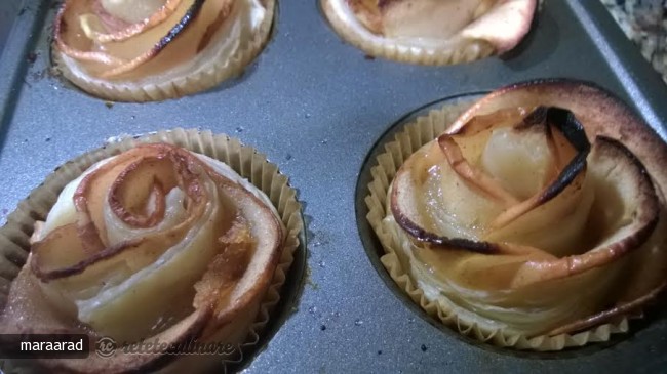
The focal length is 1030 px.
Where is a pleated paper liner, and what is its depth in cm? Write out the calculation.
Location: (401, 258)
Edges: (381, 154), (537, 350)
Apparent span = √((537 − 381)² + (350 − 154)²) = 251 px
Real span ≈ 5.8 cm
Depth = focal length × real span / apparent span = 1030 × 5.8 / 251 = 23.8 cm
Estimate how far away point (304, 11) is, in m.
0.284
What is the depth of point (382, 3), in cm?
27.0
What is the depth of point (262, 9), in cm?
28.1
